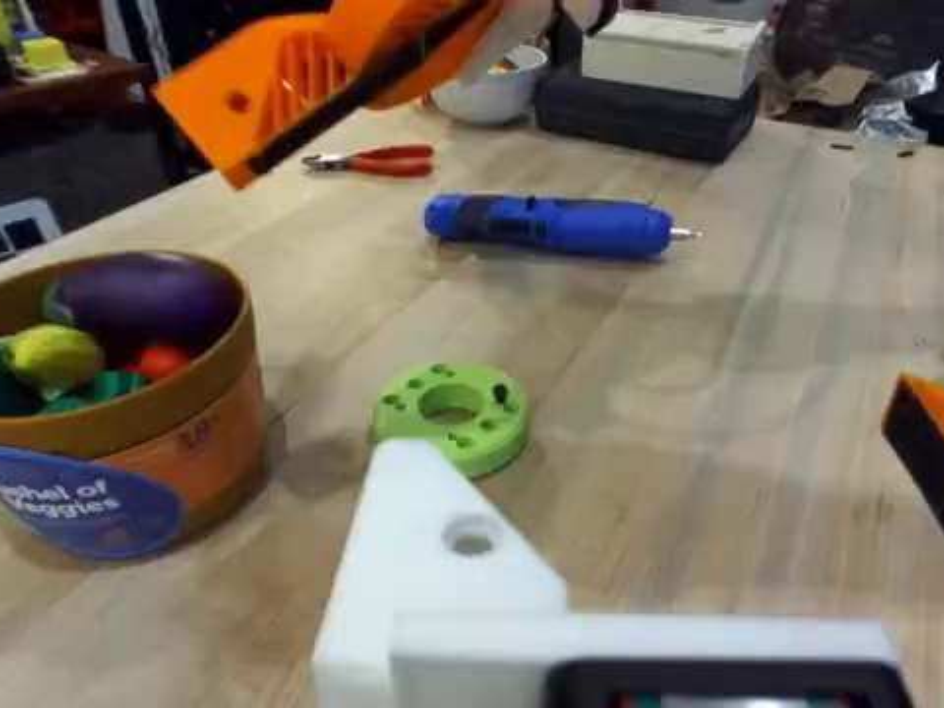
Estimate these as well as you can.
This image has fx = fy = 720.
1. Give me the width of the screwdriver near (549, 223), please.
4.6 cm
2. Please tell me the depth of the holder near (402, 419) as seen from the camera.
39.6 cm
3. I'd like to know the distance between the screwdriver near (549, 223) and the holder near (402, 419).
24.5 cm
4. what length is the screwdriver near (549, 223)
23.5 cm
